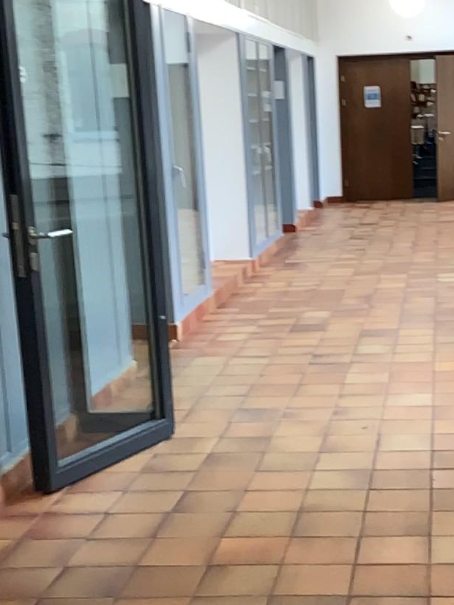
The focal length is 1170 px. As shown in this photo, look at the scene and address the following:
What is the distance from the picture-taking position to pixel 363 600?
351 centimetres

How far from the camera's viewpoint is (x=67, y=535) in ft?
13.9

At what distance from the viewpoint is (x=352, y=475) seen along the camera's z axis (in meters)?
4.66

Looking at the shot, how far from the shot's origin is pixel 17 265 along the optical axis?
185 inches

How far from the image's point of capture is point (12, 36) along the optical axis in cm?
456

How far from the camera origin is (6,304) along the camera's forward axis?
15.4ft

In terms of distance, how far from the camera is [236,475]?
4.78 m

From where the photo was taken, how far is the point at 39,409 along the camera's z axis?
4.85 metres
